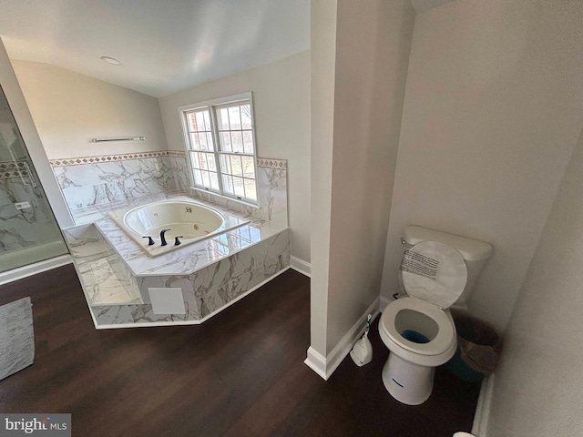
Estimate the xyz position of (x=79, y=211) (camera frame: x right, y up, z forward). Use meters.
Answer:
(-2.91, 0.09, 3.14)

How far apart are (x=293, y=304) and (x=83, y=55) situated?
3.21m

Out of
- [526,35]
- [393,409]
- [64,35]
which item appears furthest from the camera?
[64,35]

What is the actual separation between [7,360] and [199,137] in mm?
2816

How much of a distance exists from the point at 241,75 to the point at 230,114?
1.64 feet

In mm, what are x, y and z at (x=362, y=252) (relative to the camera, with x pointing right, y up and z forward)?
(444, -215, 1436)

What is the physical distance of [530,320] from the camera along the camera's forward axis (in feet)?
3.20

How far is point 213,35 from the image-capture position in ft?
5.55

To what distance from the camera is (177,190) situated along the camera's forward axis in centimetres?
407

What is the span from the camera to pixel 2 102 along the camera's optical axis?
7.52 ft

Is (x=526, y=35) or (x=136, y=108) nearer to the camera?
(x=526, y=35)

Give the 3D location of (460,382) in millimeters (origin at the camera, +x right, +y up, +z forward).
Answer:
(1008, -981, 1362)

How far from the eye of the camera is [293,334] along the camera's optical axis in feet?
5.66

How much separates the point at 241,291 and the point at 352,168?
157 centimetres

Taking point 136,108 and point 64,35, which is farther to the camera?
point 136,108

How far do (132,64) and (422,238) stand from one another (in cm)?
312

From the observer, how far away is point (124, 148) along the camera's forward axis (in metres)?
3.41

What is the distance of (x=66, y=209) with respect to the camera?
2.69 metres

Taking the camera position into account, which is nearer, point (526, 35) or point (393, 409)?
point (526, 35)

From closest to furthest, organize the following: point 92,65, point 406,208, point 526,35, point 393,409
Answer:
point 526,35
point 393,409
point 406,208
point 92,65

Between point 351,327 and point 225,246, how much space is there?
1.26 meters

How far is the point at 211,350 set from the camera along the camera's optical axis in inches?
63.5

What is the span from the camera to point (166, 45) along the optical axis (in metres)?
1.92
